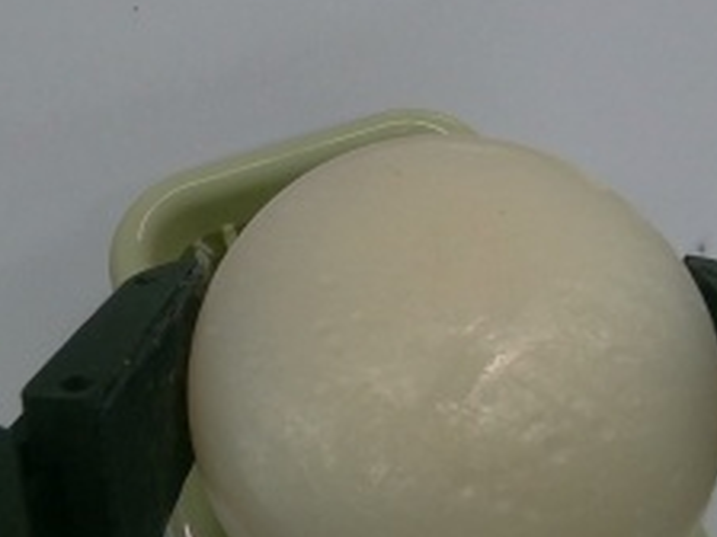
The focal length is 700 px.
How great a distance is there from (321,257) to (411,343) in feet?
0.049

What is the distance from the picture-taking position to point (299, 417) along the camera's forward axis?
0.073 m

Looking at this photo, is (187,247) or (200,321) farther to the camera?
(187,247)

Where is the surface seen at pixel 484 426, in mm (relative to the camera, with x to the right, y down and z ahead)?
(13, 16, 70)

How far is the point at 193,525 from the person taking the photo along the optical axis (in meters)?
0.110

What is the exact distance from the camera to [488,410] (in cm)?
7.0

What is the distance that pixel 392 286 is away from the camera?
76mm

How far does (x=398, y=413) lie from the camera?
0.232 feet

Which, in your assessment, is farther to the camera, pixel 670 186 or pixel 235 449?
pixel 670 186

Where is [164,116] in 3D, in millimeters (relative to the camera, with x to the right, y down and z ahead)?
(-54, -43, 196)

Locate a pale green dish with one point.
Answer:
(331, 151)

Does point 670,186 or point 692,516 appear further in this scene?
point 670,186

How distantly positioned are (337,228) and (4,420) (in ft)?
0.385

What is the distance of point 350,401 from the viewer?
0.237 feet

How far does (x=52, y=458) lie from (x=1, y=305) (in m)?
0.120

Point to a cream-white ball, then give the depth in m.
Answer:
(459, 391), 0.071 m

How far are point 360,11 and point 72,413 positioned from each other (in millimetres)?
176

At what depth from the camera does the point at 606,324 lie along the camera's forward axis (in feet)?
0.246

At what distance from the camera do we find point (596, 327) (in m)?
0.075
